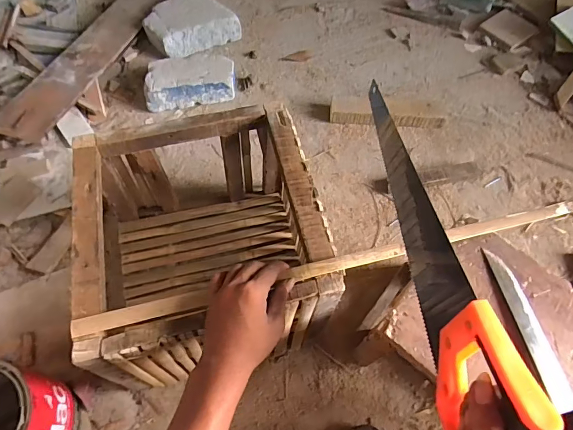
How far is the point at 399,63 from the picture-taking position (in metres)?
1.05

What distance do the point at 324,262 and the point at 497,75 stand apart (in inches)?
33.47

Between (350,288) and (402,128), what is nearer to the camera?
(350,288)

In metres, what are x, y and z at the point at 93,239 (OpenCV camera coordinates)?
(-0.238, 0.030, 0.488)

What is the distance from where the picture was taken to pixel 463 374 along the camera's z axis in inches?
13.68

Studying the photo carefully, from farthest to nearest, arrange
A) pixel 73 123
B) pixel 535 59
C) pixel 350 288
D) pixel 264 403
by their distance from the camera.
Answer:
pixel 535 59, pixel 73 123, pixel 350 288, pixel 264 403

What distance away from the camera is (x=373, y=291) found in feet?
2.44

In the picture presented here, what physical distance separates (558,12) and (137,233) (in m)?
1.20

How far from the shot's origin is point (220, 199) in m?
0.86

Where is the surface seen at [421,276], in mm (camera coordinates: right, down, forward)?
(174, 79, 509)

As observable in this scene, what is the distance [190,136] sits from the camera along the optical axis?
597 mm

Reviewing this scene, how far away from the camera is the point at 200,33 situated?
3.357ft

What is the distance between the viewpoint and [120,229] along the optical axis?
2.448 feet

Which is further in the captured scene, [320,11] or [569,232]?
[320,11]

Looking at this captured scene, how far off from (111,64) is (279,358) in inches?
32.22

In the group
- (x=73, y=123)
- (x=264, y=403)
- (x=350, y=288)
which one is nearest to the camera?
(x=264, y=403)

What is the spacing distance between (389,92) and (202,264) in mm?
638

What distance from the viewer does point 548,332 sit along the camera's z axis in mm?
495

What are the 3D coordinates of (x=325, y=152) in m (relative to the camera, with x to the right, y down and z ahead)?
(0.089, -0.142, 0.903)

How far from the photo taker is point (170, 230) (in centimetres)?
75.5

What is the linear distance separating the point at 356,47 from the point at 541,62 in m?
0.50

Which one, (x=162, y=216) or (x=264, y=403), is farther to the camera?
(x=162, y=216)

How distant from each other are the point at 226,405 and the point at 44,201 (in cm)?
67.7
